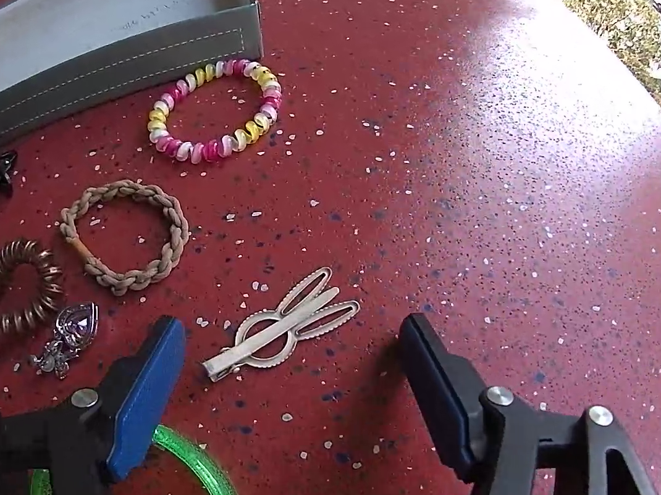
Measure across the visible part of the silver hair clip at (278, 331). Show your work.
True size ≈ 1.7 cm
Edges: (264, 310), (292, 351)
Size in the image = √((292 - 264)² + (351 - 310)²) = 50 px
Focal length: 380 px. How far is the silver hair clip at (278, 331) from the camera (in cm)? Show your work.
Distance = focal length × true size / size in the image = 380 × 1.7 / 50 = 12.9 cm
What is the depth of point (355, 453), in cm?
10.5
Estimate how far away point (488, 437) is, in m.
0.064
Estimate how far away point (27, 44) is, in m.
0.252
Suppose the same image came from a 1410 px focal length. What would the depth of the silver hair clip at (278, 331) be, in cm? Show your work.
Distance = focal length × true size / size in the image = 1410 × 1.7 / 50 = 47.9 cm
